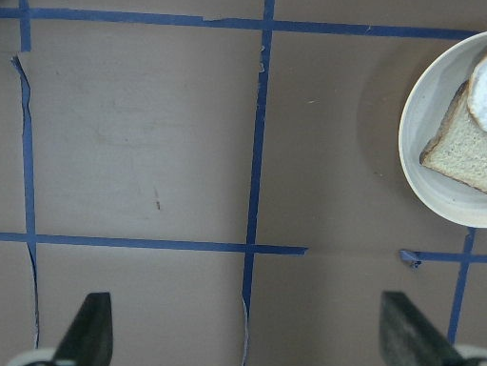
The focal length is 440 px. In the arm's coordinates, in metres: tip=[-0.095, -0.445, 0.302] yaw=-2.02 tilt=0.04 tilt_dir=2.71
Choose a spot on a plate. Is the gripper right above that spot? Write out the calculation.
Plate: pixel (457, 202)
Spot straight below the gripper: (221, 153)
Error right in the image ≈ 0.249 m
Error up in the image ≈ -0.058 m
Image right, in the arm's axes = (cos(yaw), sin(yaw)) = (cos(-2.02), sin(-2.02)) = (-0.434, -0.901)
Image up, in the arm's axes = (-sin(yaw), cos(yaw)) = (0.901, -0.434)
Move = error right × image right + error up × image up = 0.249 × (-0.434, -0.901) + (-0.058) × (0.901, -0.434) = (-0.160, -0.199) m
New position = tip + move = (-0.095, -0.445) + (-0.160, -0.199) = (-0.255, -0.644) m
Distance to move = √((-0.160)² + (-0.199)²) = 0.255 m
Lined up (within 0.02 m)? 0.255 ≥ 0.02, so no
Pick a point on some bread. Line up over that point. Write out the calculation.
Bread: pixel (473, 156)
Spot straight below the gripper: (221, 153)
Error right in the image ≈ 0.254 m
Error up in the image ≈ -0.006 m
Image right, in the arm's axes = (cos(yaw), sin(yaw)) = (cos(-2.02), sin(-2.02)) = (-0.434, -0.901)
Image up, in the arm's axes = (-sin(yaw), cos(yaw)) = (0.901, -0.434)
Move = error right × image right + error up × image up = 0.254 × (-0.434, -0.901) + (-0.006) × (0.901, -0.434) = (-0.116, -0.226) m
New position = tip + move = (-0.095, -0.445) + (-0.116, -0.226) = (-0.211, -0.671) m
Distance to move = √((-0.116)² + (-0.226)²) = 0.254 m
Lined up before the move (within 0.02 m)? 0.254 ≥ 0.02, so no
